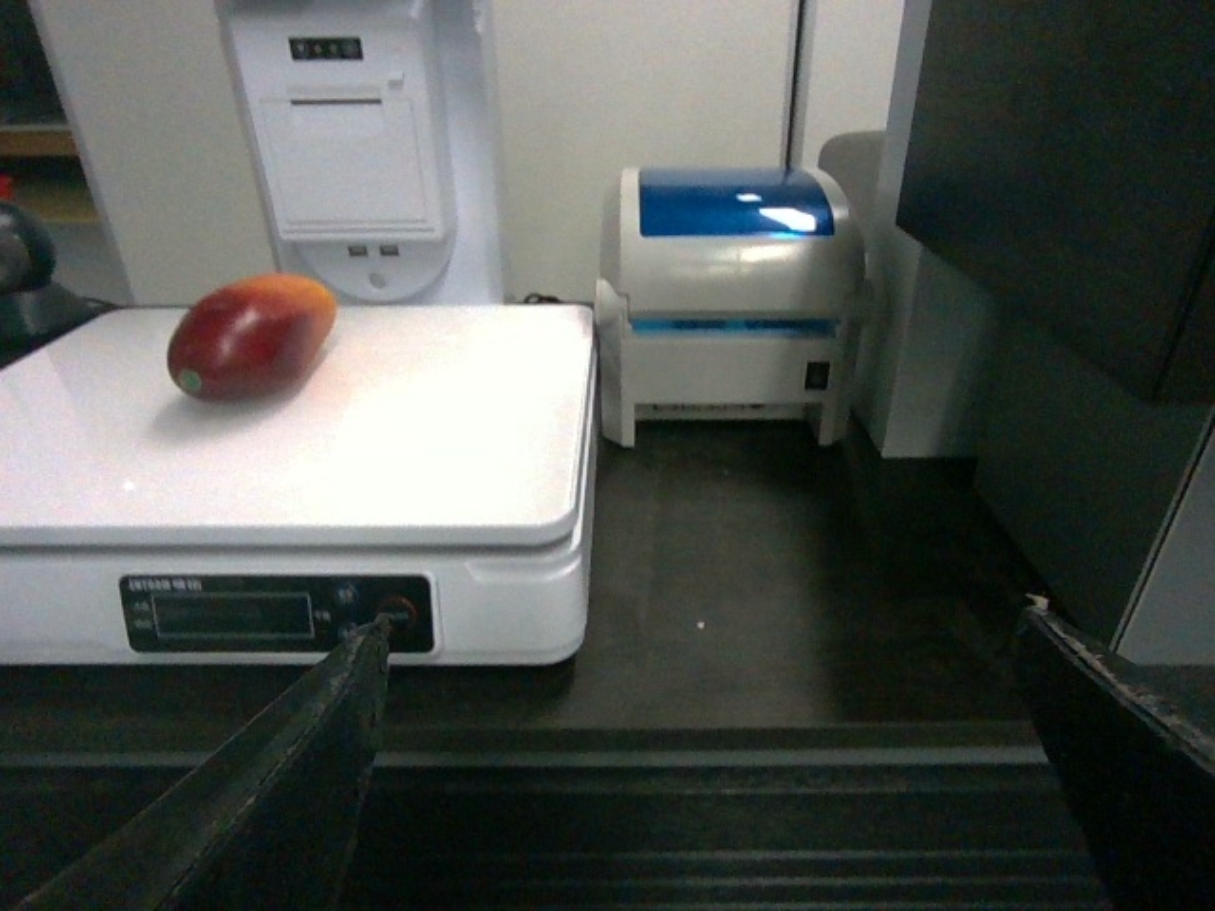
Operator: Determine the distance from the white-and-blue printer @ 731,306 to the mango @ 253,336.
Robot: 0.29m
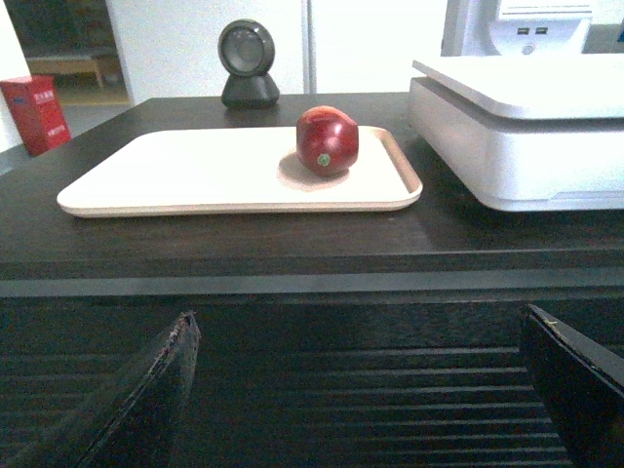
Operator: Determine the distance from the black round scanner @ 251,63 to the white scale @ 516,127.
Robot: 0.52m
